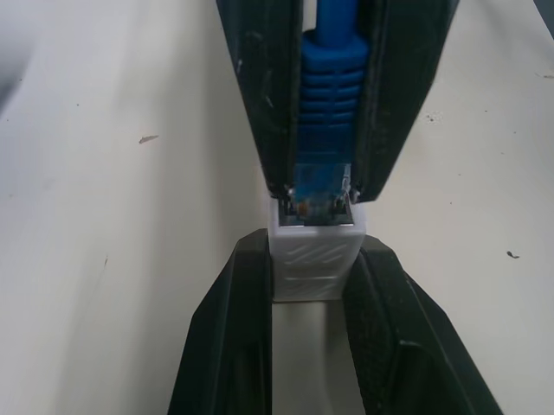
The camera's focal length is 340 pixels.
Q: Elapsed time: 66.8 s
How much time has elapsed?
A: 66.8 seconds
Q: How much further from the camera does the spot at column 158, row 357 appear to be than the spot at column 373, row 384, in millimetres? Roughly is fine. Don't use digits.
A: twenty-five millimetres
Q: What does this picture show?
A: Two pairs of dark gripper fingers hold a blue cable plug and a small white block-shaped connector together above a pale, marked surface.
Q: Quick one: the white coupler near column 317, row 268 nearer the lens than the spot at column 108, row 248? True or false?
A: true
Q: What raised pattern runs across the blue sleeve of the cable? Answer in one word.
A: Ridges
